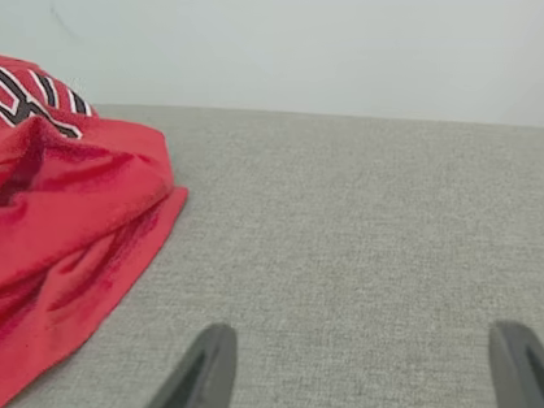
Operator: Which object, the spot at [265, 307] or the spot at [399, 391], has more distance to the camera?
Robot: The spot at [265, 307] is further away.
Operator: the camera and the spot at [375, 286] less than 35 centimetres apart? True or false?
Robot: True
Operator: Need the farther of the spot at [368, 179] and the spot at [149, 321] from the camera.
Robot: The spot at [368, 179] is the more distant one.
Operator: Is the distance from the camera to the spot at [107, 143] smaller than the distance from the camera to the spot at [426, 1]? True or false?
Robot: True
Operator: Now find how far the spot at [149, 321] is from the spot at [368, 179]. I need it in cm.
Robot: About 14.9 centimetres.
